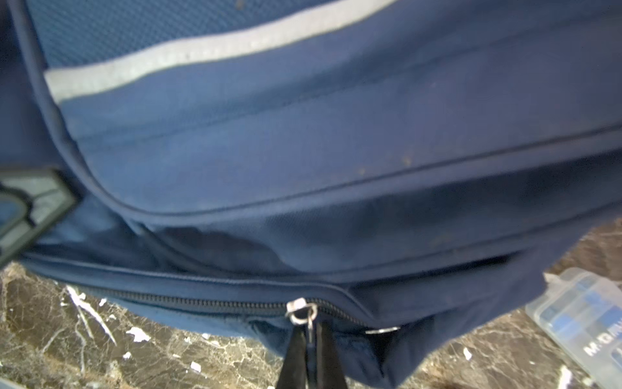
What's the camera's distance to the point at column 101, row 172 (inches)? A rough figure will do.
3 in
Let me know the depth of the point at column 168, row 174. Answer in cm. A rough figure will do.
6 cm
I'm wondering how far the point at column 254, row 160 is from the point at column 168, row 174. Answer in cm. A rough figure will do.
3 cm
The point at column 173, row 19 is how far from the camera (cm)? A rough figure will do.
5 cm
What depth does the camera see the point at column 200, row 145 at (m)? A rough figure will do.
0.06 m
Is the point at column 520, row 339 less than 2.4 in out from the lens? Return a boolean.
false
